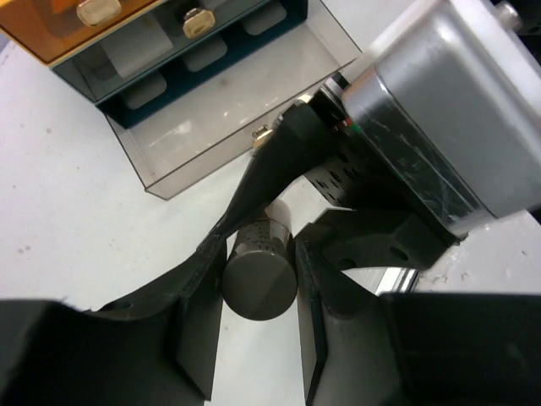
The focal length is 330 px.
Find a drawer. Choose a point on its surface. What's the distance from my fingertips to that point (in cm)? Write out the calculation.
Where the fingertips would meet: pixel (259, 243), depth ≈ 14.9 cm
Drawer: pixel (199, 130), depth ≈ 48.6 cm
Ahead = object depth - fingertip depth = 48.6 - 14.9 = 33.7 cm
Right of the fingertips ≈ -10.1 cm
Down from the fingertips ≈ -12.9 cm
Distance = sqrt(ahead^2 + right^2 + down^2) = sqrt(33.7^2 + (-10.1)^2 + (-12.9)^2) = 37.5 cm
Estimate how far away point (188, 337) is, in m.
0.082
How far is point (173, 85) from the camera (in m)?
0.500
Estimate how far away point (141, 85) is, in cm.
50.0
